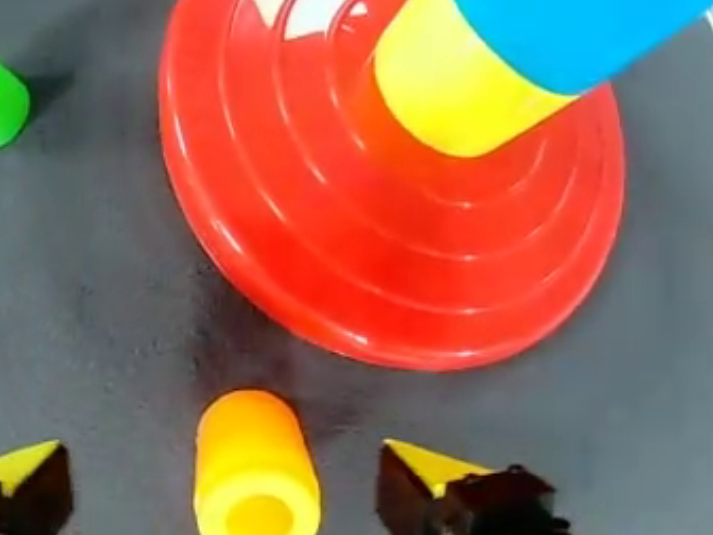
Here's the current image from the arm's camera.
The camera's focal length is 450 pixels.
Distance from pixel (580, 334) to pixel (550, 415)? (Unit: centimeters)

3.3 centimeters

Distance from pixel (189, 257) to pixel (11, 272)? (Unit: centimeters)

6.0 centimeters

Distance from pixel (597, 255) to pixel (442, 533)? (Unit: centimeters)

10.6 centimeters

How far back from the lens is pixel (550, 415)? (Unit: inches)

6.2 inches

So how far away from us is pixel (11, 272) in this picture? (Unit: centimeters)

11.1 centimeters

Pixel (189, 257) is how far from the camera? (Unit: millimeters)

125 millimeters

